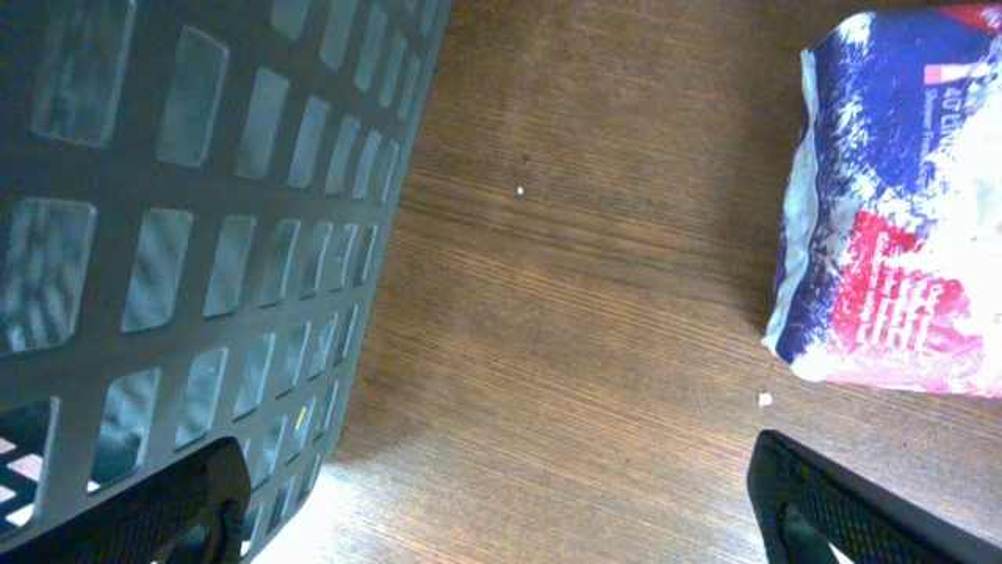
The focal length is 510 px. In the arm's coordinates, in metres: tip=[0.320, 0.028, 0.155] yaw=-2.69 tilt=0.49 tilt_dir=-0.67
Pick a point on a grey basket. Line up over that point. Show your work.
Grey basket: pixel (210, 118)
Where the gripper would land: (575, 345)
Error right in the picture: about -0.067 m
Error up in the picture: about 0.069 m
Picture right, in the arm's axes = (cos(yaw), sin(yaw)) = (cos(-2.69), sin(-2.69)) = (-0.900, -0.436)
Picture up, in the arm's axes = (-sin(yaw), cos(yaw)) = (0.436, -0.900)
Move = error right * picture right + error up * picture up = -0.067 * (-0.900, -0.436) + 0.069 * (0.436, -0.900) = (0.090, -0.033) m
Target = tip + move = (0.320, 0.028) + (0.090, -0.033) = (0.410, -0.005) m
Length of the move = sqrt(0.090^2 + (-0.033)^2) = 0.096 m
Lined up before the move (within 0.02 m)? 0.096 >= 0.02, so no
